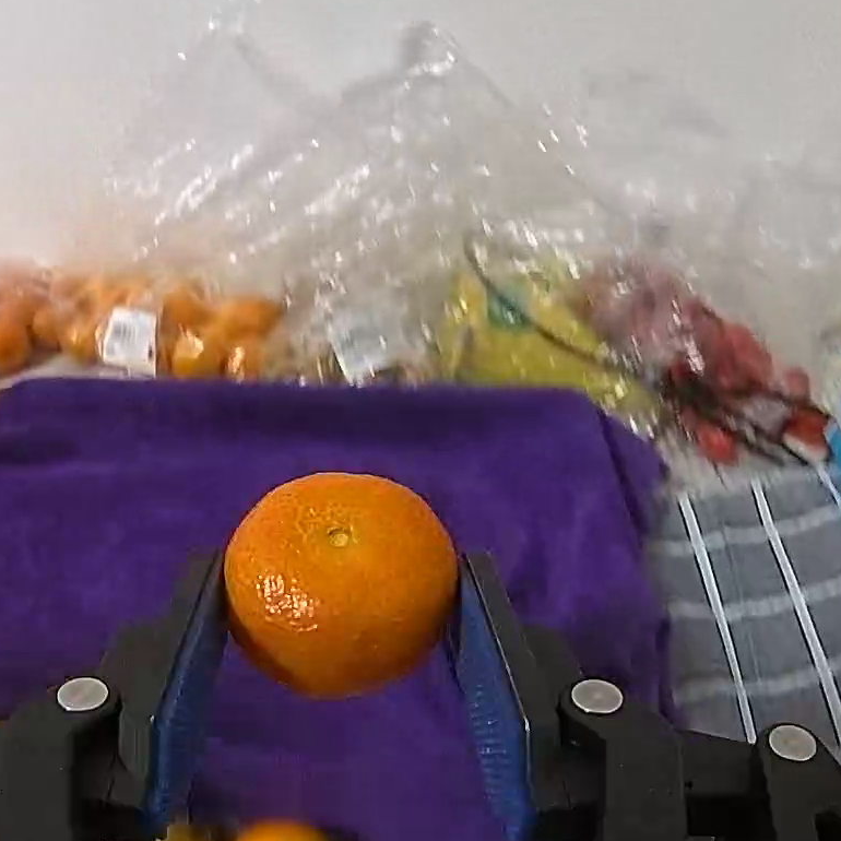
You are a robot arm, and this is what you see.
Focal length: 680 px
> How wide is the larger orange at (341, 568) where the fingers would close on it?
3.8 cm
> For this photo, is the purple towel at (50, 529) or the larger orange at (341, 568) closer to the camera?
the larger orange
